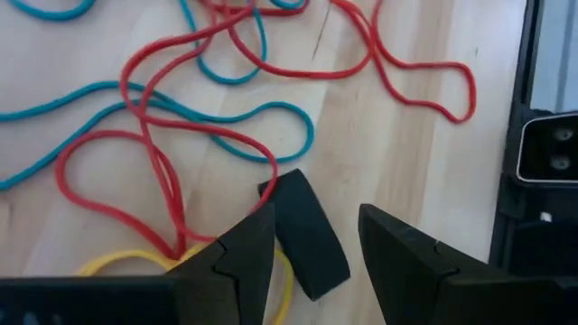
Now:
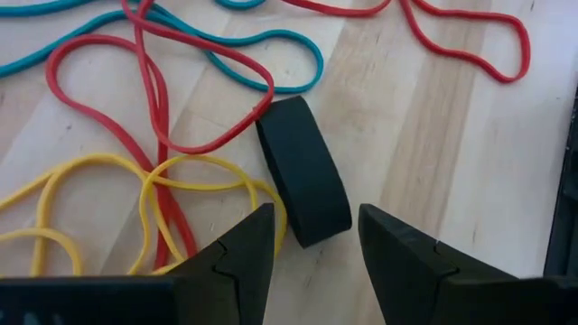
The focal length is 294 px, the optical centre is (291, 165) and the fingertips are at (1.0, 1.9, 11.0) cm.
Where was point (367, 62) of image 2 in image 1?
[349, 120]
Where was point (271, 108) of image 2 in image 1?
[275, 186]
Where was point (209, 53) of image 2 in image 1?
[211, 135]
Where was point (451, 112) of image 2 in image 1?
[418, 155]
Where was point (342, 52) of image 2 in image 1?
[328, 114]
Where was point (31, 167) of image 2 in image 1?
[55, 272]
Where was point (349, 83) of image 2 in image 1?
[336, 142]
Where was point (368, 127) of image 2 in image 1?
[354, 179]
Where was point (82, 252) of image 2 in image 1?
out of view
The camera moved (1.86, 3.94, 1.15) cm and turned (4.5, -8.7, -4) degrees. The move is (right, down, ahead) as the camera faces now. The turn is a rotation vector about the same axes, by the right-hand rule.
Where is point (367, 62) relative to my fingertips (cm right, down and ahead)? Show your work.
In image 1: (349, 120)
Lens distortion: small
Without the rotation = (349, 120) rotated by (-4.5, 8.7, 4) degrees = (399, 148)
Parallax in y = 148 − 62 = 86 px
Pixels from centre = 148 − 165 = -17 px
Depth = (focal length × move down − pixels from centre × move ahead) / parallax = (294 × 3.94 − (-17) × 1.15) / 86 = (1158.36 − (-19.55)) / 86 = 1177.91 / 86 = 13.7 cm
Right of the camera = (x − centre x) × depth / focal length = (367 − 291) × 13.7 / 294 = 3.5 cm
Down from the camera = (y − centre y) × depth / focal length = (62 − 165) × 13.7 / 294 = -4.8 cm
Offset = (right, down, depth) − fingertips = (3.5, -4.8, 13.7) − (1.0, 1.9, 11.0) = (2.5, -6.7, 2.7) cm
Would closing now pinch that exact spot? no
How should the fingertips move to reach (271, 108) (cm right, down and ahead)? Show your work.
In image 1: (275, 186)
Lens distortion: small
Without the rotation = (275, 186) rotated by (-4.5, 8.7, 4) degrees = (318, 210)
Parallax in y = 210 − 108 = 102 px
Pixels from centre = 210 − 165 = 45 px
Depth = (focal length × move down − pixels from centre × move ahead) / parallax = (294 × 3.94 − 45 × 1.15) / 102 = (1158.36 − 51.75) / 102 = 1106.61 / 102 = 10.8 cm
Right of the camera = (x − centre x) × depth / focal length = (271 − 291) × 10.8 / 294 = -0.7 cm
Down from the camera = (y − centre y) × depth / focal length = (108 − 165) × 10.8 / 294 = -2.1 cm
Offset = (right, down, depth) − fingertips = (-0.7, -2.1, 10.8) − (1.0, 1.9, 11.0) = (-1.7, -4.0, -0.2) cm
Would closing now pinch that exact spot? no
